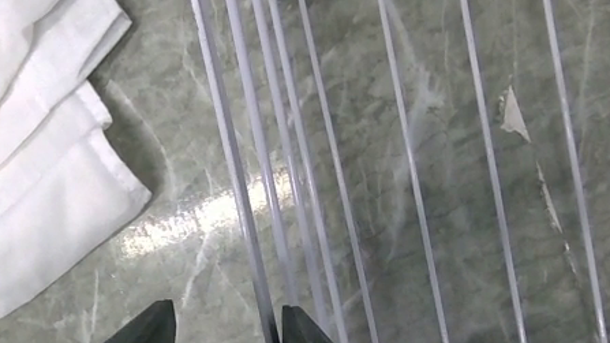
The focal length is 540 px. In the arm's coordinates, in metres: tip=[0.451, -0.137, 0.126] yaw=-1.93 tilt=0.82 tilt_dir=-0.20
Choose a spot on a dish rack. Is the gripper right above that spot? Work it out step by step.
Dish rack: pixel (306, 265)
Where the gripper would land: (274, 272)
Error right in the image ~ 0.015 m
Error up in the image ~ 0.003 m
Image right, in the arm's axes = (cos(yaw), sin(yaw)) = (cos(-1.93), sin(-1.93)) = (-0.352, -0.936)
Image up, in the arm's axes = (-sin(yaw), cos(yaw)) = (0.936, -0.352)
Move = error right * image right + error up * image up = 0.015 * (-0.352, -0.936) + 0.003 * (0.936, -0.352) = (-0.002, -0.015) m
Target = tip + move = (0.451, -0.137) + (-0.002, -0.015) = (0.449, -0.152) m
Distance to move = sqrt((-0.002)**2 + (-0.015)**2) = 0.015 m
Lined up (within 0.02 m)? 0.015 < 0.02, so yes
